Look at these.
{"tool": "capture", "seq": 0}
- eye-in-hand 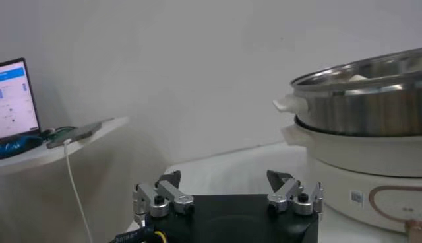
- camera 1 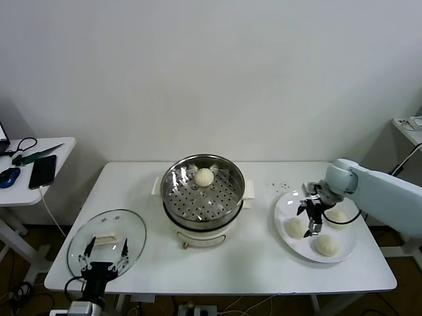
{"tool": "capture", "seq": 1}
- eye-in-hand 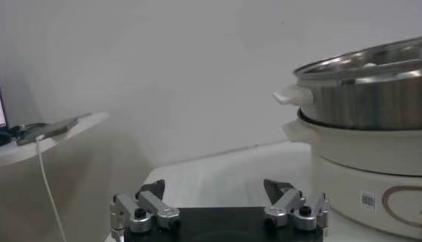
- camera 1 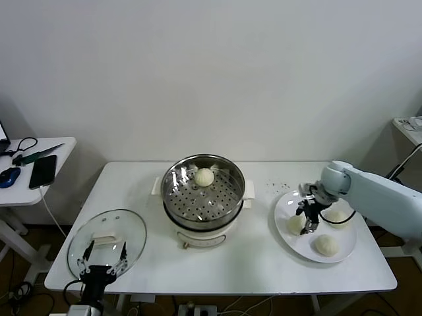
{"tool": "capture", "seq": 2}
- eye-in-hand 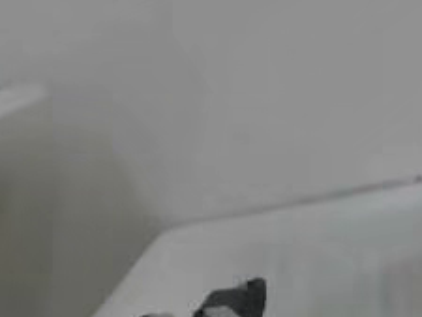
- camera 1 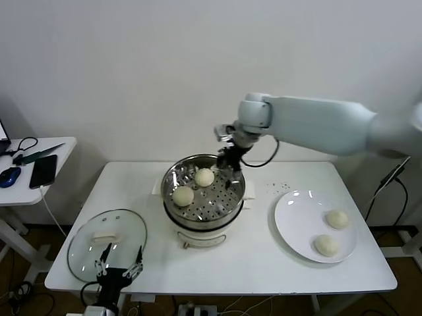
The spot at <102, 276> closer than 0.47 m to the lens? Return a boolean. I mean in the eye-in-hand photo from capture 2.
False
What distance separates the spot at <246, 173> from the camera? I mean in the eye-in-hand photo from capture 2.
Depth: 0.767 m.
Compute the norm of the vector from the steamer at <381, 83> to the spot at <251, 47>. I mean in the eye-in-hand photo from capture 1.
I'd say 0.452 m.
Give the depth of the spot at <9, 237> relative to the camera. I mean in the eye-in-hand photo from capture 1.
Somewhere near 0.888 m.
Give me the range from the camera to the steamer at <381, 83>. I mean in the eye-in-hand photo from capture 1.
0.270 m or so.
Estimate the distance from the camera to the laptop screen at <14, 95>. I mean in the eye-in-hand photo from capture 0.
Roughly 0.677 m.
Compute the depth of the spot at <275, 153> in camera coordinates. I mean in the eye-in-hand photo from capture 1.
Looks like 0.665 m.
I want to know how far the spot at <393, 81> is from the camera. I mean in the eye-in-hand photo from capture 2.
0.690 m.
